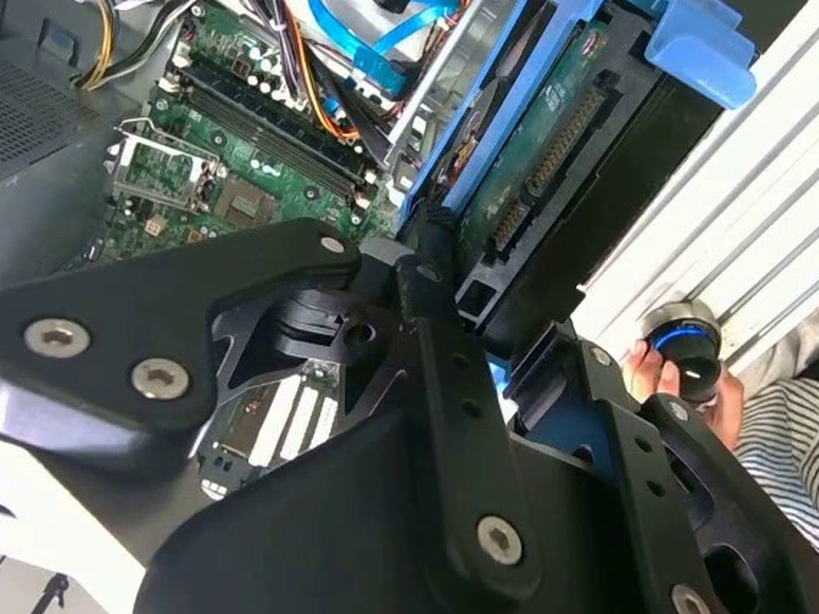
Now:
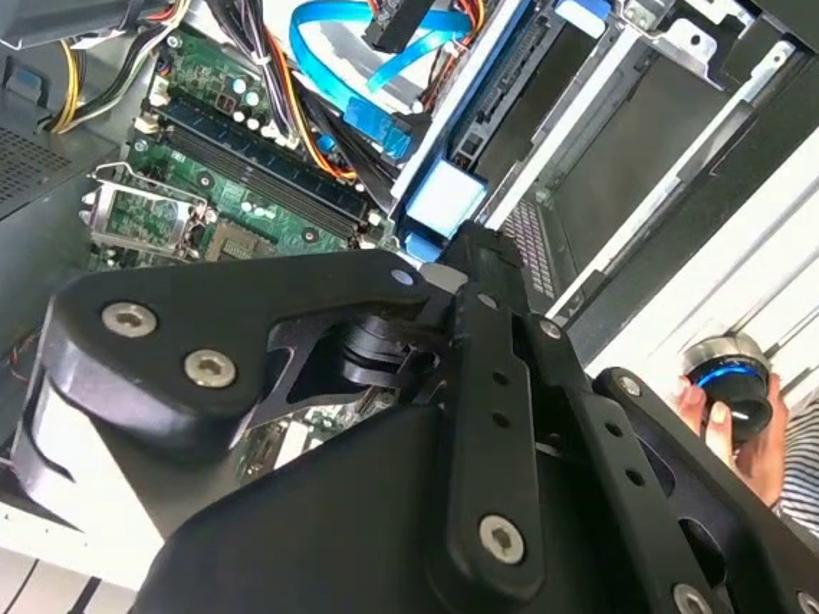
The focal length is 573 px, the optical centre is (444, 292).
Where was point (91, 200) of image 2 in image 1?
[115, 151]
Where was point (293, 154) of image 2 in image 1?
[300, 116]
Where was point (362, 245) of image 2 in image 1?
[358, 202]
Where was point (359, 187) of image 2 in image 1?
[358, 148]
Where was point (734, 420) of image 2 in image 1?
[685, 378]
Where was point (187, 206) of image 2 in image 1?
[201, 161]
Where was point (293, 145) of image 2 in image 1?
[301, 108]
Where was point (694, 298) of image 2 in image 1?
[655, 265]
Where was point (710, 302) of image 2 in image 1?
[669, 270]
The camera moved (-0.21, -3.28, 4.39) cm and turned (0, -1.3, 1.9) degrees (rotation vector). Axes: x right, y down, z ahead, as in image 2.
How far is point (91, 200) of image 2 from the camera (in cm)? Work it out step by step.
Match in image 1: (115, 151)
Lens distortion: small
Without the rotation = (115, 151) rotated by (0, 1.3, -1.9) degrees = (128, 163)
Parallax in x = 128 - 91 = 37 px
Pixels from centre = 128 - 444 = -316 px
Depth = (focal length * move right - pixels from centre * move ahead) / parallax = (573 * (-0.21) - (-316) * 4.39) / 37 = (-120.33 - (-1387.24)) / 37 = 1266.91 / 37 = 34.2 cm
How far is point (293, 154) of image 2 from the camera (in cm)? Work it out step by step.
Match in image 1: (300, 116)
Lens distortion: small
Without the rotation = (300, 116) rotated by (0, 1.3, -1.9) degrees = (308, 122)
Parallax in y = 122 - 154 = -32 px
Pixels from centre = 122 - 292 = -170 px
Depth = (focal length * move down - pixels from centre * move ahead) / parallax = (573 * (-3.28) - (-170) * 4.39) / (-32) = (-1879.44 - (-746.3)) / (-32) = -1133.14 / (-32) = 35.4 cm
